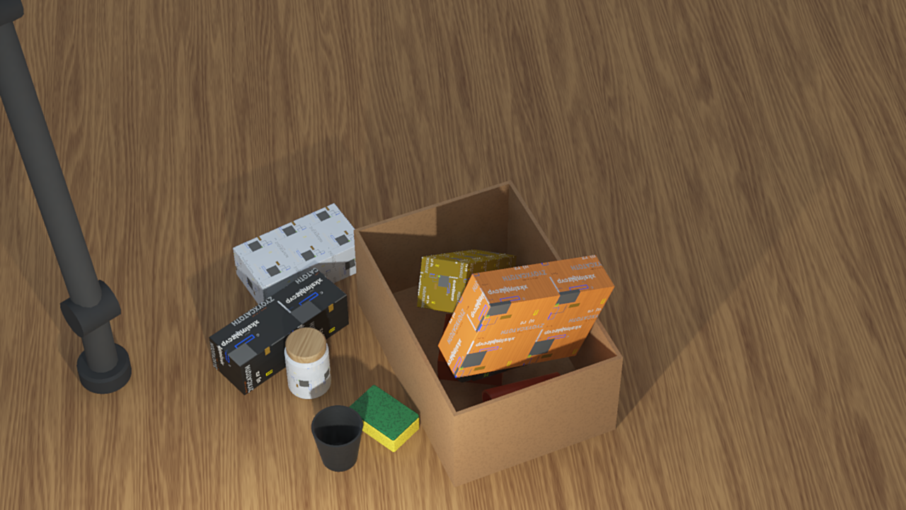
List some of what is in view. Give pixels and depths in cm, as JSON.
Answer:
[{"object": "box", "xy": [455, 275], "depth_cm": 267.6}]

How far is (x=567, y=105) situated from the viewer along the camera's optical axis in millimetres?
3187

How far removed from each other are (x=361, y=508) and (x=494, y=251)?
511 mm

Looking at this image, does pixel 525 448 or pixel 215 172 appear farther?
pixel 215 172

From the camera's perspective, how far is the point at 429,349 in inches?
111.14

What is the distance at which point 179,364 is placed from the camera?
9.215 ft

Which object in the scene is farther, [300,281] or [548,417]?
[300,281]

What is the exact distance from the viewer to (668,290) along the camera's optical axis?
9.530 ft

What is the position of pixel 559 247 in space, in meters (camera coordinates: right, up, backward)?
(0.172, 0.012, -2.966)

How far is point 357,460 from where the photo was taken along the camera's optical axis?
2689mm

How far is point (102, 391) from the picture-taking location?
2.761 metres

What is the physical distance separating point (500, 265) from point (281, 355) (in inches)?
14.10

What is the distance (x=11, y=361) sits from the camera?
2813mm

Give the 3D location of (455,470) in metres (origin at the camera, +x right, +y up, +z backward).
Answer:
(0.004, -0.308, -2.627)

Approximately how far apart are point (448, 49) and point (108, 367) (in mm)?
909

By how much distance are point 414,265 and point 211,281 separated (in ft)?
1.072

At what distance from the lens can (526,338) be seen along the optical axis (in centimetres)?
259.6

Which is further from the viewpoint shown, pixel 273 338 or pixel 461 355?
pixel 273 338
